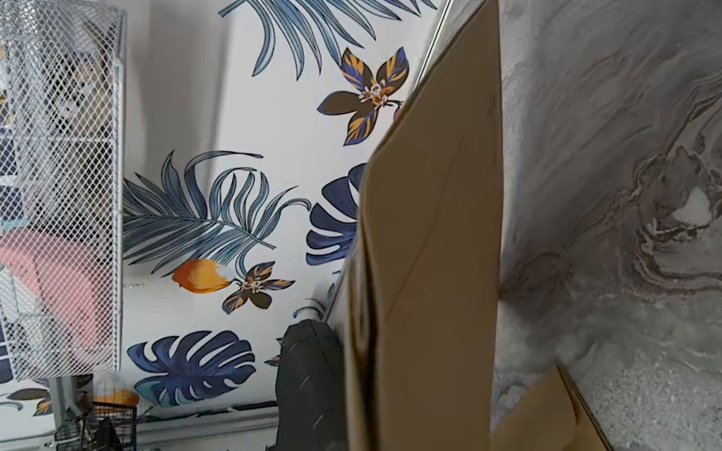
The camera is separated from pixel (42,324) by 54 centimeters.
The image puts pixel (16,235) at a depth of 46 centimeters.
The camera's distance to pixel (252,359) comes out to 94 centimeters.
